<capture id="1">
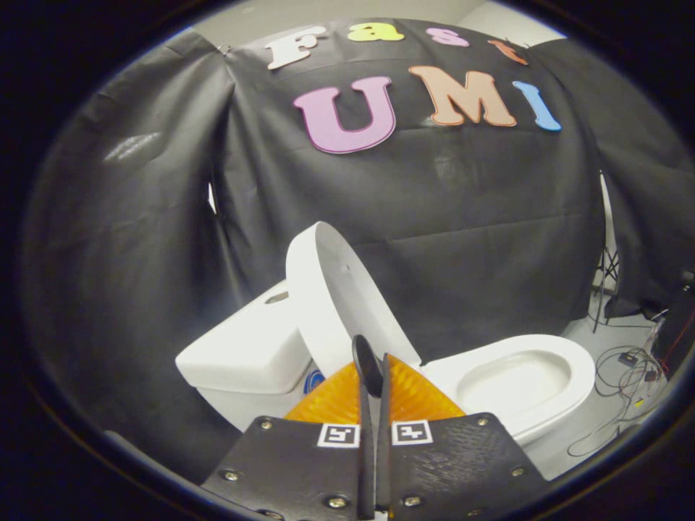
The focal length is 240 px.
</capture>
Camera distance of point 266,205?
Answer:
68 centimeters
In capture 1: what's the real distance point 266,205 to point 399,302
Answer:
54 centimeters
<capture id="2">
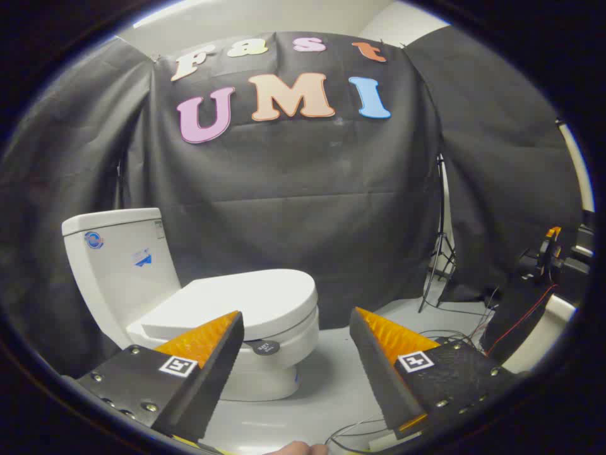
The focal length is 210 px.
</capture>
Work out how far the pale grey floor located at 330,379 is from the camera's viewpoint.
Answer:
54 centimeters
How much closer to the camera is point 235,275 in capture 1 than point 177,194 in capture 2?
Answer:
15 centimeters
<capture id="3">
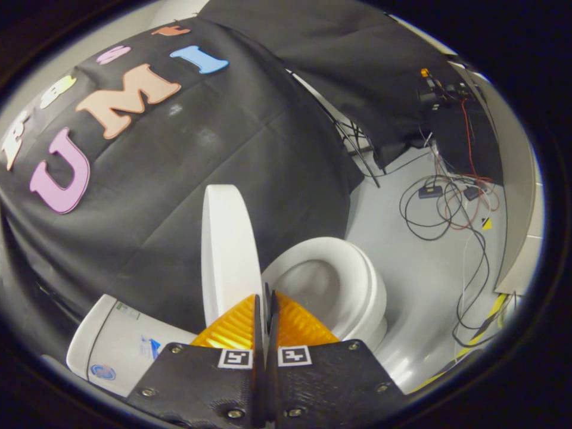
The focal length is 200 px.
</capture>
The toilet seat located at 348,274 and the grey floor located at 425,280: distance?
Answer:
48 centimeters
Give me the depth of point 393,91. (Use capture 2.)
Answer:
75 centimeters
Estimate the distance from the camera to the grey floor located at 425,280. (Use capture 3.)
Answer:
52 centimeters
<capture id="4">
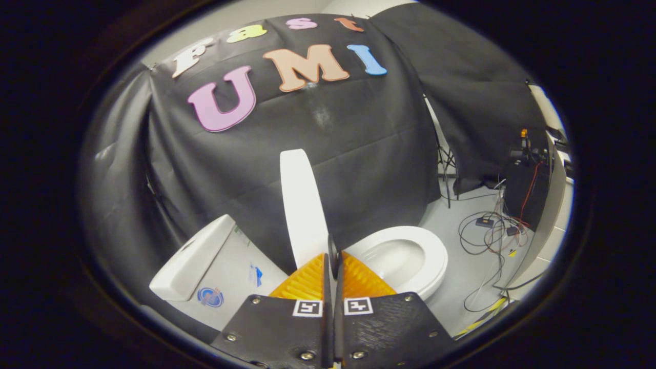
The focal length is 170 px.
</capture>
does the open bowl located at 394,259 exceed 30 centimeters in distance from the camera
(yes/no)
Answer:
Yes
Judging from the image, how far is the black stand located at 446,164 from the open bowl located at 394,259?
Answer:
112 centimeters
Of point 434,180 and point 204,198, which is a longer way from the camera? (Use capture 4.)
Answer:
Point 434,180
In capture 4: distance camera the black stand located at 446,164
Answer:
114 centimeters
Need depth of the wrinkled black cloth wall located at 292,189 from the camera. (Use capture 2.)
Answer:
81 centimeters
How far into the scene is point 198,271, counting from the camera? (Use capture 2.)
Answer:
85 centimeters
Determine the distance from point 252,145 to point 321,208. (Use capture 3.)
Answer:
43 centimeters
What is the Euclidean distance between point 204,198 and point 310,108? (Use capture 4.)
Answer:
64 centimeters
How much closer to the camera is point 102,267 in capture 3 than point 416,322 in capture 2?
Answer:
35 centimeters
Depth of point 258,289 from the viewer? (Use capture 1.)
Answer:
67 centimeters
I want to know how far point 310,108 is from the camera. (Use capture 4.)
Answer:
63 centimeters
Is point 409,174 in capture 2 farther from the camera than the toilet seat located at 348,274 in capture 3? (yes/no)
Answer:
Yes
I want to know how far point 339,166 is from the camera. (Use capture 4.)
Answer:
72 centimeters
